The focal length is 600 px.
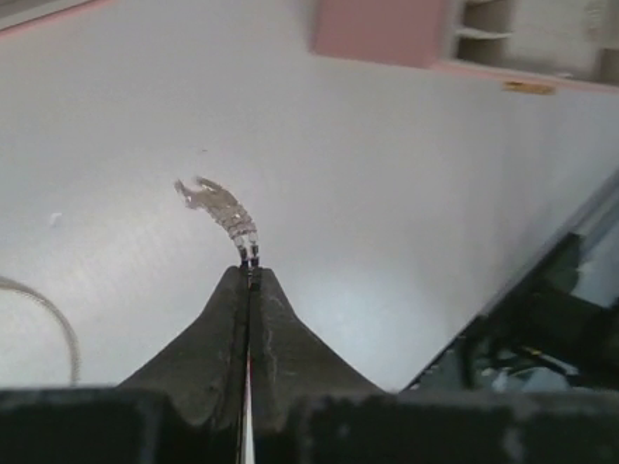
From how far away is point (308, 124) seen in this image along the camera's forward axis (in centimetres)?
34.3

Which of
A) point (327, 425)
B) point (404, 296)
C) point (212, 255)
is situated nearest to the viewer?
point (327, 425)

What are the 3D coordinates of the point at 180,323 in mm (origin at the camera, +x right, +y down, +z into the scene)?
(-70, 49, 323)

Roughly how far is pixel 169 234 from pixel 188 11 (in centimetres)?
10.8

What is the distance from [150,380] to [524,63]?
12.34 inches

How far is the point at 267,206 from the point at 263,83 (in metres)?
0.07

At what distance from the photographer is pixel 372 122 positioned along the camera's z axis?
1.255 feet

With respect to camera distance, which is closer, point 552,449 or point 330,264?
point 552,449

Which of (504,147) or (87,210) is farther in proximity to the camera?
(504,147)

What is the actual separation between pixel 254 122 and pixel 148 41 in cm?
7.6

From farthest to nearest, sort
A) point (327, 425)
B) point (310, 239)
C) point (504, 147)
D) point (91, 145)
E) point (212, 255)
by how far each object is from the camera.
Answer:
point (504, 147), point (310, 239), point (212, 255), point (91, 145), point (327, 425)

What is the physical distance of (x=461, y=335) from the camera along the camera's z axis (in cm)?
55.2

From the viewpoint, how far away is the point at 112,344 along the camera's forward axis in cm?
29.7

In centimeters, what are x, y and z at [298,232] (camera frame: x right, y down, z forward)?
(-0.8, 0.0, 36.5)

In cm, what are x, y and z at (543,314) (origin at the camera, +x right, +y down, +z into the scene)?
(21.1, 7.4, 57.1)

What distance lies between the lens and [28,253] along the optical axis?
25.1cm

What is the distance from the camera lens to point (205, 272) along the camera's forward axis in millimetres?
324

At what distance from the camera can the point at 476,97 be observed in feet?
1.49

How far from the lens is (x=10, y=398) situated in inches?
1.29

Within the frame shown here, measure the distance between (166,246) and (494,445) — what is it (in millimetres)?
280

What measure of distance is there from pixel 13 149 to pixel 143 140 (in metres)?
0.06

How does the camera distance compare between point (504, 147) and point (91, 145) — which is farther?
point (504, 147)

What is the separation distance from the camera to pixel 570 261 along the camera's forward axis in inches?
25.37
